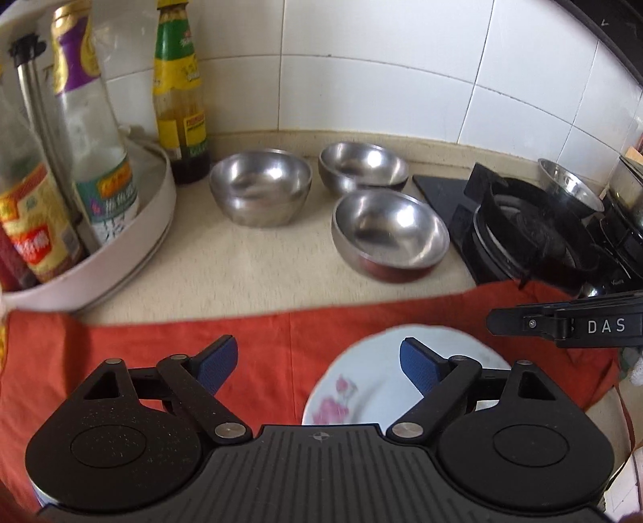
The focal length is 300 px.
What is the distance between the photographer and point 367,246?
0.284 m

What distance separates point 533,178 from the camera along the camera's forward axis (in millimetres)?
520

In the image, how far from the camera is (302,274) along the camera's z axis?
287 mm

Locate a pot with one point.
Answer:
(627, 189)

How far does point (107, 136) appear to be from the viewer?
0.184 m

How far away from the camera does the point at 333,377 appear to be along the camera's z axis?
0.193 metres

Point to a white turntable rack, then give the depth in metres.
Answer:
[121, 246], 0.229 metres

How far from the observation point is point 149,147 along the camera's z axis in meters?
0.347

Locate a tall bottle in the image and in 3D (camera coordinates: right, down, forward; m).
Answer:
(181, 101), at (-0.167, -0.204, 0.292)

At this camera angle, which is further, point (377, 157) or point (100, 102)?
point (377, 157)

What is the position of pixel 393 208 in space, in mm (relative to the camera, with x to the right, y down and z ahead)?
(77, -65, 304)

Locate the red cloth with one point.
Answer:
(261, 334)

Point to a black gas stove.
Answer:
[535, 237]

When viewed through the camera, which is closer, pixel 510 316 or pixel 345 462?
pixel 345 462

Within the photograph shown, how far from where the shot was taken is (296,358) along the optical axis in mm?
224

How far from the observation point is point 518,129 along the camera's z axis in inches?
17.73

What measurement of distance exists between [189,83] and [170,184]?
0.127 m

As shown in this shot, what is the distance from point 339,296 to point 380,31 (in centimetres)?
37.0

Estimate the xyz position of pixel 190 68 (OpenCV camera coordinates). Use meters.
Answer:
(-0.154, -0.239, 0.273)

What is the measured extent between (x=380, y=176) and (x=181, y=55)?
0.296 metres

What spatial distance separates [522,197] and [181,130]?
0.499 meters

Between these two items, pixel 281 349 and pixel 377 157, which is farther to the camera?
pixel 377 157
